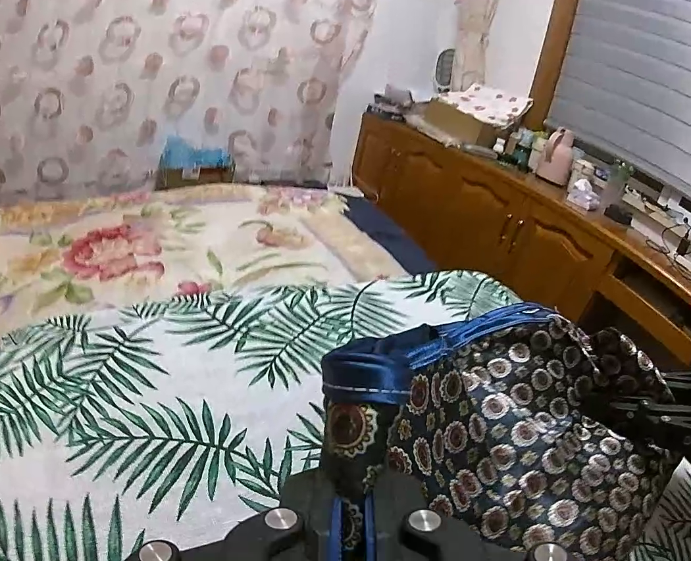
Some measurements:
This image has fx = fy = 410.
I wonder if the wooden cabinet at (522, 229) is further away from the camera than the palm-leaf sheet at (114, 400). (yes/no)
yes

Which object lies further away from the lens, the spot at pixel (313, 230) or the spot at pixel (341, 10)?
the spot at pixel (341, 10)

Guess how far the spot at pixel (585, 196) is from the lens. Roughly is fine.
126 cm

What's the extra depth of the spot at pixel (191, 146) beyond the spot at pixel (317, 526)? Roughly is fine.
168 cm

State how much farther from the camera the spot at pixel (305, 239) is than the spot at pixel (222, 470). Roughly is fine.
87 cm

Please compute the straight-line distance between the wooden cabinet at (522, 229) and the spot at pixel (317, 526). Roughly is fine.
144 cm

